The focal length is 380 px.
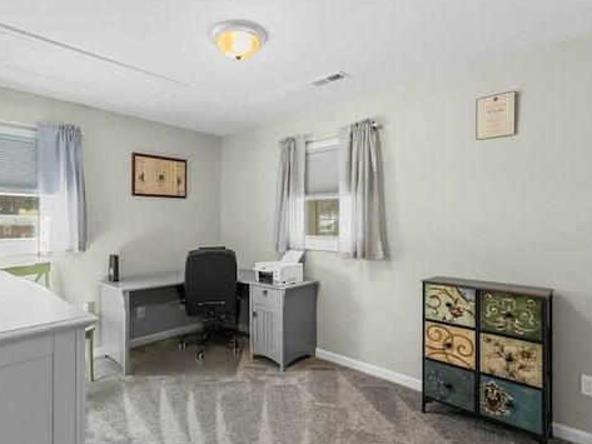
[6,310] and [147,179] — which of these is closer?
[6,310]

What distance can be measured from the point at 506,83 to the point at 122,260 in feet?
11.5

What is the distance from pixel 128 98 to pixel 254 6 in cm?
175

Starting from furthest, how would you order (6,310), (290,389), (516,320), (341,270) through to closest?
(341,270) > (290,389) > (516,320) > (6,310)

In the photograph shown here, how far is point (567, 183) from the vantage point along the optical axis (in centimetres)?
239

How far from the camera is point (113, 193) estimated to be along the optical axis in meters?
3.55

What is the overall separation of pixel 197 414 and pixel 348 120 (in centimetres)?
262

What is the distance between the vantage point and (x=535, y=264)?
2.49 m

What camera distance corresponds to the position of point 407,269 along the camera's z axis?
3.03 m

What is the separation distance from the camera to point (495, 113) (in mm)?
2629

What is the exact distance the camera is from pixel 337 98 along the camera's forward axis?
333 cm

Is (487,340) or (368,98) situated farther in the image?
(368,98)

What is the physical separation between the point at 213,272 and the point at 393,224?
1616 millimetres

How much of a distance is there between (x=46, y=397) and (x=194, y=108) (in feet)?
9.40

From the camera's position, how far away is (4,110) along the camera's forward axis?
112 inches

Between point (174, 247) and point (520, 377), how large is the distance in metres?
3.28

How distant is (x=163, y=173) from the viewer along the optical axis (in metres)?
3.97

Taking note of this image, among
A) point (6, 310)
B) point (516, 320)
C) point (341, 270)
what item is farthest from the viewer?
point (341, 270)

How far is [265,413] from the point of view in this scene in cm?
251

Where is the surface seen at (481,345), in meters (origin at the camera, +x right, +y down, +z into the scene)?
(1.13, 0.76, 2.39)

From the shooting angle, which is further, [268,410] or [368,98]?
[368,98]

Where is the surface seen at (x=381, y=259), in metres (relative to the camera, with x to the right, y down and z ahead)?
(0.69, 0.31, 3.14)

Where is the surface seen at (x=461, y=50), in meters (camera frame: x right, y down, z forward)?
(1.03, -1.08, 2.49)
